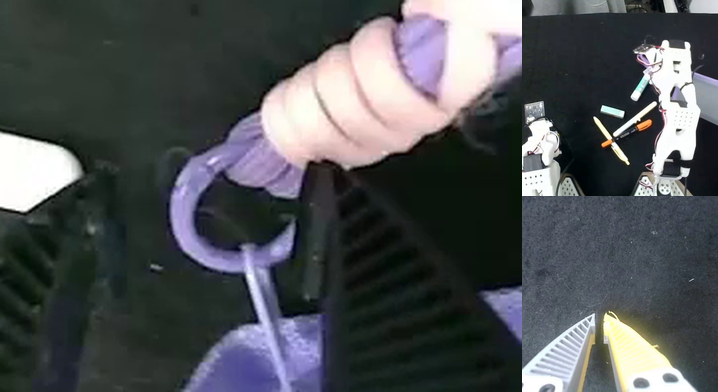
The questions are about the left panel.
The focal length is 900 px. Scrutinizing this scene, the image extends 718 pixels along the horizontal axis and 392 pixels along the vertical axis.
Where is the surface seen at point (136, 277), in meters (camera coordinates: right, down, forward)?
(-0.022, 0.014, 0.161)

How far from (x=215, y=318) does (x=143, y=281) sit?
14mm

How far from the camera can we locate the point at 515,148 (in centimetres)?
13.2

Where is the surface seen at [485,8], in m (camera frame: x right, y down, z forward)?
(0.026, -0.022, 0.106)

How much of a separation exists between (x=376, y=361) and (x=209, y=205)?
0.174ft

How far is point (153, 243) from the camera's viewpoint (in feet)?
0.507

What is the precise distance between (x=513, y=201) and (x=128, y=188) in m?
0.059

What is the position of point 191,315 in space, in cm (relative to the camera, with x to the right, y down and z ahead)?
(-1.3, 2.1, 16.5)

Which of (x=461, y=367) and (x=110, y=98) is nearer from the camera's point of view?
(x=461, y=367)

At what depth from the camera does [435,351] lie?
0.326ft

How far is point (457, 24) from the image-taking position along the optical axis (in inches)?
4.27

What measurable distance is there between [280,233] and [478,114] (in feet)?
0.122

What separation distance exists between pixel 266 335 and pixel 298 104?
1.95 inches

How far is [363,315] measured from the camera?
0.104 metres

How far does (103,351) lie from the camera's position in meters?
0.175

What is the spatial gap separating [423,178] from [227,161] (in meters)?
0.029

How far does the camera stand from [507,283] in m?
0.147

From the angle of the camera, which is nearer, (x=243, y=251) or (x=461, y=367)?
(x=461, y=367)

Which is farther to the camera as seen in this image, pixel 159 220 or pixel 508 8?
pixel 159 220

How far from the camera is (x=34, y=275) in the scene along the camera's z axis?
0.356 feet

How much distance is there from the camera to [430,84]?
0.115 metres
